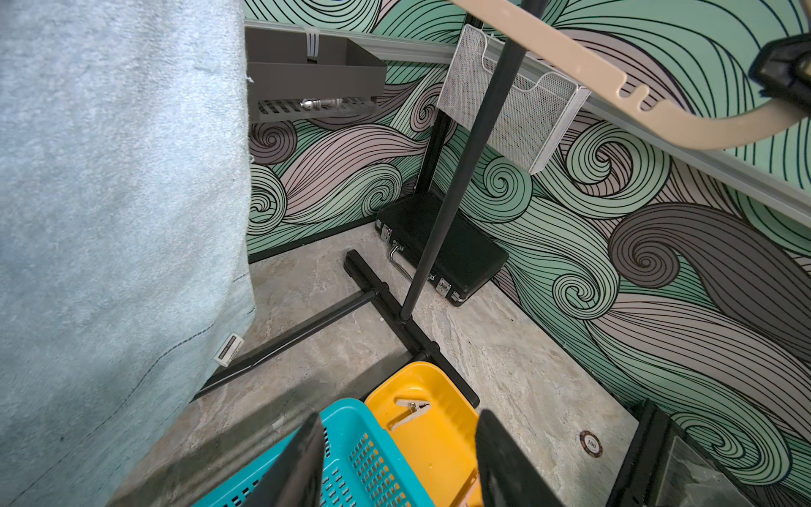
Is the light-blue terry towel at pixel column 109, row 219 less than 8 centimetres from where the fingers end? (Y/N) N.
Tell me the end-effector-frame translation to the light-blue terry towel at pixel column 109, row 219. 14.8 centimetres to the left, then 4.0 centimetres up, then 7.5 centimetres forward.
